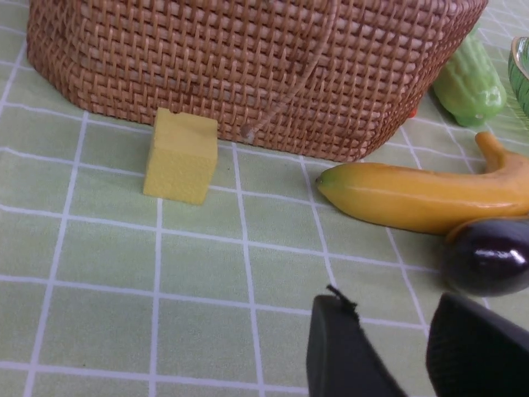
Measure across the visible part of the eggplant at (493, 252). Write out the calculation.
Actual size: about 4.0 cm
Edges: (491, 218), (497, 296)
Size in pixels = sqrt((497 - 491)^2 + (296 - 218)^2) = 78 px
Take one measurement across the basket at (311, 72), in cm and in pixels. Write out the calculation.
Actual size: about 23.5 cm
Edges: (48, 80), (432, 80)
Size in pixels = 432 - 48 = 384 px
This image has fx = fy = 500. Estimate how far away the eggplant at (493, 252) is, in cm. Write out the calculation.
Depth = focal length * actual size / size in pixels = 500 * 4.0 / 78 = 25.6 cm
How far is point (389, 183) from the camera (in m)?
0.280
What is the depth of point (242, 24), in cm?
26.0
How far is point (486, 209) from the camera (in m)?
0.292
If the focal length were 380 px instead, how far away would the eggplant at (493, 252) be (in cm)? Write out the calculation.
Depth = focal length * actual size / size in pixels = 380 * 4.0 / 78 = 19.5 cm
